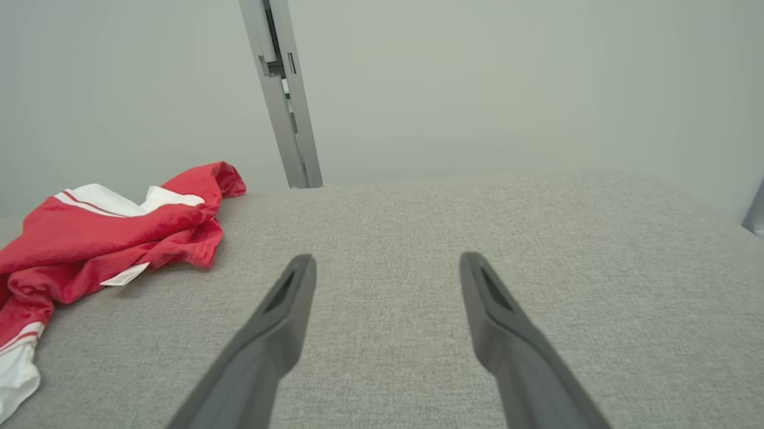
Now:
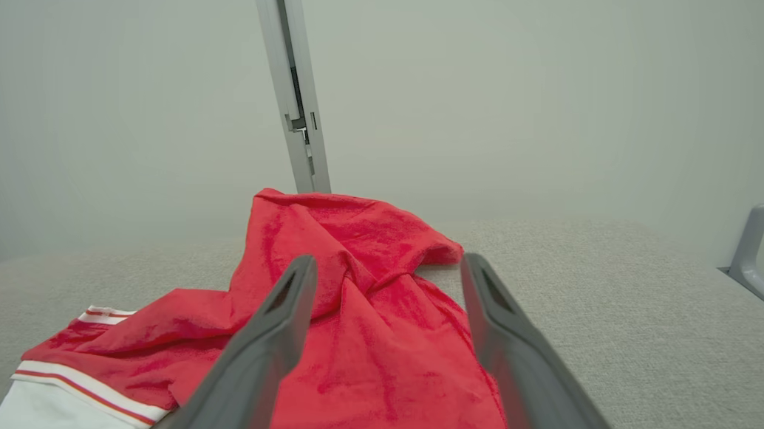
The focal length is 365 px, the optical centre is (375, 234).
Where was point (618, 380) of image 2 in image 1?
[645, 368]
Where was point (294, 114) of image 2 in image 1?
[269, 56]
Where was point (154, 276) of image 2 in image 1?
hidden
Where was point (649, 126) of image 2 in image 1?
[669, 69]
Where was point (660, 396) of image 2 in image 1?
[695, 388]
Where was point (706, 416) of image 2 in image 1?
[752, 414]
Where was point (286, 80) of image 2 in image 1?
[259, 16]
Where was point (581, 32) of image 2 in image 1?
out of view
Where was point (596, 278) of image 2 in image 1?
[613, 241]
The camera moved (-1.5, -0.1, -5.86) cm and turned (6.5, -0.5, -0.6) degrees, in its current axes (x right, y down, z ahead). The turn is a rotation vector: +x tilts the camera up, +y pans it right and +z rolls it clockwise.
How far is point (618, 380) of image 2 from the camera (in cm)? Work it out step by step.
Same point in image 1: (645, 368)
Lens distortion: small
Corrected for the turn = (645, 368) rotated by (-6.5, 0.5, 0.6) degrees = (662, 421)
Parallax in x = 662 - 618 = 44 px
Pixels from centre = 662 - 375 = 287 px
Depth = (focal length * move right - pixels from centre * move ahead) / parallax = (365 * (-1.5) - 287 * (-5.86)) / 44 = (-547.5 - (-1681.82)) / 44 = 1134.32 / 44 = 25.8 cm
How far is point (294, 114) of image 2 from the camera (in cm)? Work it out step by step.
Same point in image 1: (269, 56)
Lens distortion: small
Corrected for the turn = (269, 56) rotated by (-6.5, 0.5, 0.6) degrees = (279, 104)
Parallax in x = 279 - 294 = -15 px
Pixels from centre = 279 - 375 = -96 px
Depth = (focal length * move right - pixels from centre * move ahead) / parallax = (365 * (-1.5) - (-96) * (-5.86)) / (-15) = (-547.5 - 562.56) / (-15) = -1110.06 / (-15) = 74.0 cm
